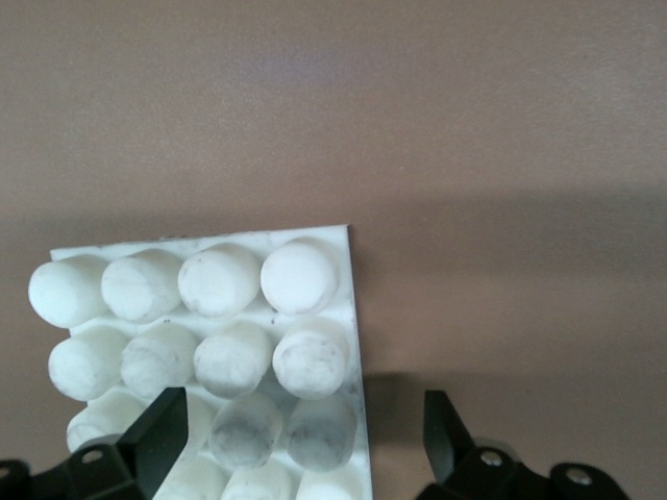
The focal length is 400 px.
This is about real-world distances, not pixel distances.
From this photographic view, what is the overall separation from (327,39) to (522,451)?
17.6 centimetres

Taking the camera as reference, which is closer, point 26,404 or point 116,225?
point 116,225

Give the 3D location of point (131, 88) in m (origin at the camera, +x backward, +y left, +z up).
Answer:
(-0.155, 0.079, 0.064)

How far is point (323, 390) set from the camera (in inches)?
5.81

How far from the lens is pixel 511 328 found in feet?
0.500

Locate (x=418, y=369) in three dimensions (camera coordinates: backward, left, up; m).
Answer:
(-0.162, -0.033, -0.047)

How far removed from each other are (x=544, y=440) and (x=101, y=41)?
234 mm

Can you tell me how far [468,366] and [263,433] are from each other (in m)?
0.085

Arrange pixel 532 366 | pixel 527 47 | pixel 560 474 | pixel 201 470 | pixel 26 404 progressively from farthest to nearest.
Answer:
1. pixel 26 404
2. pixel 201 470
3. pixel 532 366
4. pixel 527 47
5. pixel 560 474

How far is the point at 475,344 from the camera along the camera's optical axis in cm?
15.6

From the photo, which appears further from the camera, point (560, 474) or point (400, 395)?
point (400, 395)

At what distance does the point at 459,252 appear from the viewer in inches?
5.89

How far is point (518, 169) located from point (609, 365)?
0.082 meters

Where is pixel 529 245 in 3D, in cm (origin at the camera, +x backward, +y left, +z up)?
(-14.5, -7.0, 0.2)

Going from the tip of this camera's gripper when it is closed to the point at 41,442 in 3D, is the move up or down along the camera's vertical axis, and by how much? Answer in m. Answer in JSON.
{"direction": "down", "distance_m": 0.036}

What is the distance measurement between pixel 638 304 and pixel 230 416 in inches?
6.23

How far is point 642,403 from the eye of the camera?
0.151 m

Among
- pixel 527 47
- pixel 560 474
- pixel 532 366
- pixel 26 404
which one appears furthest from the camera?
pixel 26 404

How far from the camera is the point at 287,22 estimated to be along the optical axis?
142 millimetres

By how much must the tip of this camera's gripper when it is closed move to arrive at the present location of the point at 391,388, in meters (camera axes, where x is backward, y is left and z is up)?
(-0.002, -0.034, 0.004)

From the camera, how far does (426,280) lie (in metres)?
0.154

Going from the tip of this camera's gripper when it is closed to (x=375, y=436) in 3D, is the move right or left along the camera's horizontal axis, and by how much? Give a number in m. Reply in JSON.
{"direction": "right", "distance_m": 0.028}

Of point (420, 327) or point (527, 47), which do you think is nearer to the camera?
point (527, 47)

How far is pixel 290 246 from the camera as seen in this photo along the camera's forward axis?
0.465ft

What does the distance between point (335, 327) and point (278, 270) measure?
0.033 meters

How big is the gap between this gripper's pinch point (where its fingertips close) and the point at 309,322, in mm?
34

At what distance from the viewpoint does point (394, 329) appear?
160 mm
